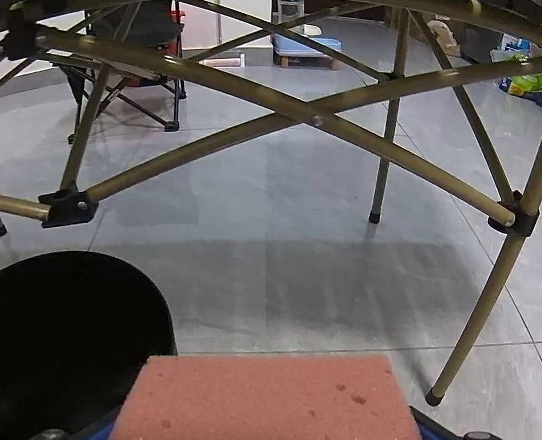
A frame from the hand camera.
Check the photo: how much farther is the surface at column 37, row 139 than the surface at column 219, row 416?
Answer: 1.126 metres
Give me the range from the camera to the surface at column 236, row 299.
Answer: 0.656 metres
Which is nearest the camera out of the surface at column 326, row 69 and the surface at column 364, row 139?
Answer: The surface at column 364, row 139
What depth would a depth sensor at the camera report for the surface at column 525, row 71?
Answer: 0.263 metres
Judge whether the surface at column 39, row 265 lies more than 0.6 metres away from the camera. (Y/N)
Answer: N
